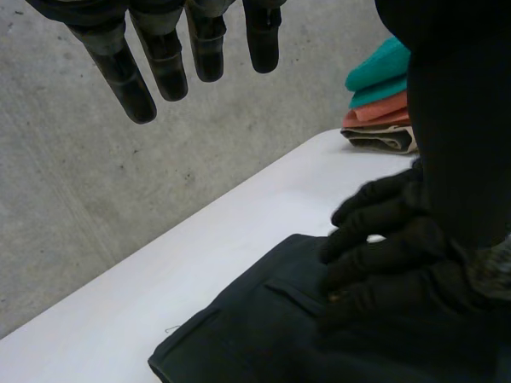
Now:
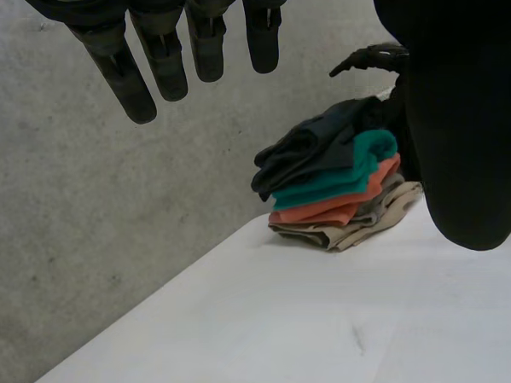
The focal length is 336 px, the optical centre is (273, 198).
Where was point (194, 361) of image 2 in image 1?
[277, 240]
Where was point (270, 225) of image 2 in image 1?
[342, 131]
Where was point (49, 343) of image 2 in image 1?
[137, 226]
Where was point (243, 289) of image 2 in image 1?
[318, 188]
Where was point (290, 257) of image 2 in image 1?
[365, 161]
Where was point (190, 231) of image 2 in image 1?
[257, 140]
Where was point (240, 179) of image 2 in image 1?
[306, 92]
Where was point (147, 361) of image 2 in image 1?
[229, 242]
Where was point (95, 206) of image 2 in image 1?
[172, 104]
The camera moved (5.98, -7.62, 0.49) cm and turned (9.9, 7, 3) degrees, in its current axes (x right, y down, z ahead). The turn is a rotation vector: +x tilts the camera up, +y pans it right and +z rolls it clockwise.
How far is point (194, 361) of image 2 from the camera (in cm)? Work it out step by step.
Same point in image 1: (277, 240)
Lens distortion: small
Corrected for the turn = (277, 240) rotated by (-9.9, -7, -3) degrees = (239, 302)
Shift in y = 302 - 361 = -59 px
Pixels from centre = 302 - 198 = 104 px
Depth = (focal length · move down - pixels from centre · move ahead) / shift = (336 · (-7.62) - 104 · 0.49) / (-59) = (-2560.32 - 50.96) / (-59) = -2611.28 / (-59) = 44.3 cm
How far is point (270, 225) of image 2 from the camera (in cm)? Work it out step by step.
Same point in image 1: (342, 131)
Lens distortion: small
Corrected for the turn = (342, 131) rotated by (-9.9, -7, -3) degrees = (297, 188)
Shift in y = 188 - 225 = -37 px
Pixels from centre = 188 - 198 = -10 px
Depth = (focal length · move down - pixels from centre · move ahead) / shift = (336 · (-7.62) - (-10) · 0.49) / (-37) = (-2560.32 - (-4.9)) / (-37) = -2555.42 / (-37) = 69.1 cm
